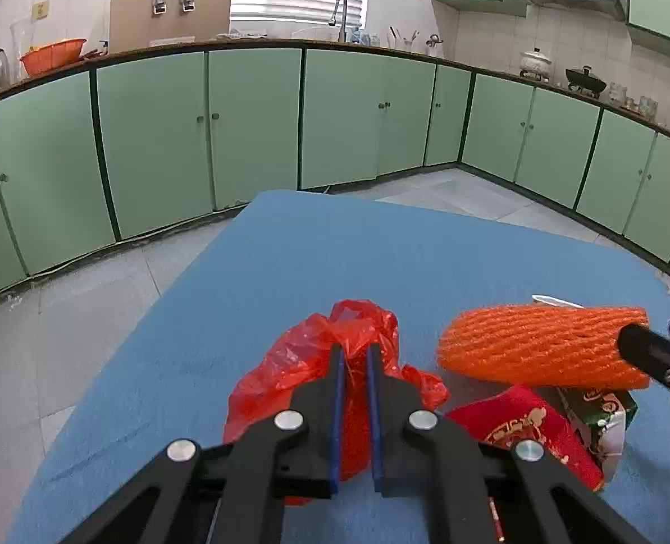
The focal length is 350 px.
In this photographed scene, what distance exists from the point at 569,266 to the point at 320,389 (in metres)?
0.37

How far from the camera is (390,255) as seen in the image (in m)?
0.33

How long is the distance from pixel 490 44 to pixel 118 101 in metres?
2.73

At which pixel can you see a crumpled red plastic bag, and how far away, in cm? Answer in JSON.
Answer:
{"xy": [297, 369], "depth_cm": 10.7}

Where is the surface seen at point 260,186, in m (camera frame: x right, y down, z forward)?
(-0.339, -0.383, 1.501)

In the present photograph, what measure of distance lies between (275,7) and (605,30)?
2250 millimetres

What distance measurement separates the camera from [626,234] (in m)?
1.49

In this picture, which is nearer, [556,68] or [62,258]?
[62,258]

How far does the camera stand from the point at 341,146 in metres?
1.65

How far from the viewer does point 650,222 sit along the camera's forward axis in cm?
133.3

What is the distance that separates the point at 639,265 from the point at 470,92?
2174 millimetres

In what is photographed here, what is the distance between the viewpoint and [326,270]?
0.31 metres

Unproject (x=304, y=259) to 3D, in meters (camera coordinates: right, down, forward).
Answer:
(-0.028, -0.011, 0.321)

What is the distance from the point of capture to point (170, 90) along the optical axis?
1.03 metres

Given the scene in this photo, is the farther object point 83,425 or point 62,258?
point 62,258

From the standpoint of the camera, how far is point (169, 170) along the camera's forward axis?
1198 millimetres

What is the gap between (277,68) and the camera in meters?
1.24

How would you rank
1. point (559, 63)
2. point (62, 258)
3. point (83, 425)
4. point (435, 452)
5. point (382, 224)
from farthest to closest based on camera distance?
point (559, 63)
point (62, 258)
point (382, 224)
point (83, 425)
point (435, 452)
